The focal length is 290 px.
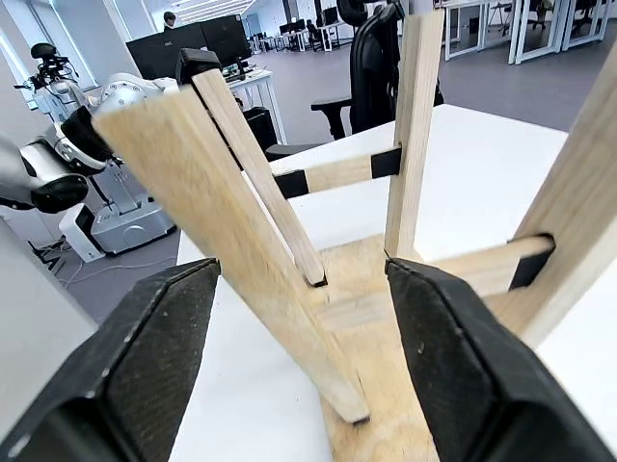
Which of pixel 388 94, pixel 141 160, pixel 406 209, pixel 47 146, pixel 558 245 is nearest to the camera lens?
pixel 141 160

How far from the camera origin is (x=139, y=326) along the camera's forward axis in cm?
6.0

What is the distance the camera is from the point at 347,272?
1.112 feet

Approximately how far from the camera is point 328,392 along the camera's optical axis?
16.3cm

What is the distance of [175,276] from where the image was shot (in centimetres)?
7.8

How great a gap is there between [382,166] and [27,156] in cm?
41.8

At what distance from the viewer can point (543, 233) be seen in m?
0.123

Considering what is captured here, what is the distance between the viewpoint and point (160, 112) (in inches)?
3.11

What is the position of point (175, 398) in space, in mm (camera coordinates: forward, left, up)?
(70, 31, -36)

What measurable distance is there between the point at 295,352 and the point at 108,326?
91mm

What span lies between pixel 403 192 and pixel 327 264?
5.49 inches

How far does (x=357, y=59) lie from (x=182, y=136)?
94.4cm

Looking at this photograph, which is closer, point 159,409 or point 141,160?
point 159,409

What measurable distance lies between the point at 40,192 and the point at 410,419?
0.466 metres

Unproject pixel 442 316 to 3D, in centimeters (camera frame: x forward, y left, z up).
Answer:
(6.4, -3.0, -1.5)

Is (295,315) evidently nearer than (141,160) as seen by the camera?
No

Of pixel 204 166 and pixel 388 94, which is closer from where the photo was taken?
pixel 204 166

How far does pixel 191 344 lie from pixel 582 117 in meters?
0.146

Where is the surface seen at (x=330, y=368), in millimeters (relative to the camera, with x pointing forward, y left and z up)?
(150, -13, -61)

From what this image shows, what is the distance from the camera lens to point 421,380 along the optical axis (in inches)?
2.97

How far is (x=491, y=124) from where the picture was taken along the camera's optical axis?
0.588 metres

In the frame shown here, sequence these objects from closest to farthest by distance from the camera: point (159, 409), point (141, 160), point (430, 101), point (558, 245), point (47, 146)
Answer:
point (159, 409), point (141, 160), point (558, 245), point (430, 101), point (47, 146)

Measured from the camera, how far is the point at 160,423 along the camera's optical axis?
0.208ft
